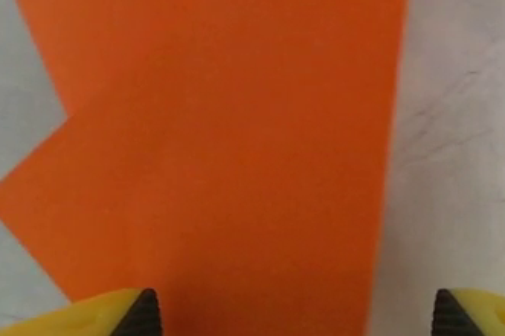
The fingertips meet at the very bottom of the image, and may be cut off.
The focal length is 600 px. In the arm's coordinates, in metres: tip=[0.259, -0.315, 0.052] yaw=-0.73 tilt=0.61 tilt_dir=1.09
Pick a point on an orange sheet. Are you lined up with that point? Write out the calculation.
Orange sheet: pixel (238, 31)
Going straight down, the gripper lands at: (321, 284)
Offset right in the picture: about -0.018 m
Offset up in the picture: about 0.054 m
Picture right, in the arm's axes = (cos(yaw), sin(yaw)) = (cos(-0.73), sin(-0.73)) = (0.745, -0.667)
Picture up, in the arm's axes = (-sin(yaw), cos(yaw)) = (0.667, 0.745)
Move = offset right * picture right + offset up * picture up = -0.018 * (0.745, -0.667) + 0.054 * (0.667, 0.745) = (0.023, 0.052) m
New position = tip + move = (0.259, -0.315) + (0.023, 0.052) = (0.282, -0.263) m
Length of the move = sqrt(0.023^2 + 0.052^2) = 0.057 m
Lined up (within 0.02 m)? 0.057 >= 0.02, so no
